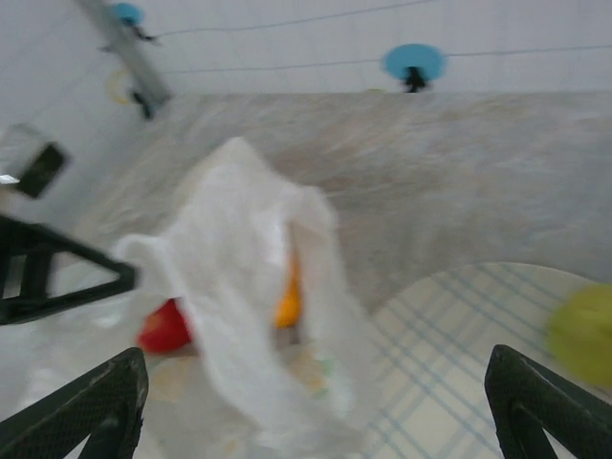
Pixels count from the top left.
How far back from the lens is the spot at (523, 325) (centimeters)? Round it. approx. 29 centimeters
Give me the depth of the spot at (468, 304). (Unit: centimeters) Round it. approx. 32 centimeters
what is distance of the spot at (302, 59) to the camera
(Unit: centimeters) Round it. approx. 60 centimeters
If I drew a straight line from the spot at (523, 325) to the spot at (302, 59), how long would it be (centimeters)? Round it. approx. 49 centimeters
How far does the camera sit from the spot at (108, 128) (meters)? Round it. approx. 0.76 meters
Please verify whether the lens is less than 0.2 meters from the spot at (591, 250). no
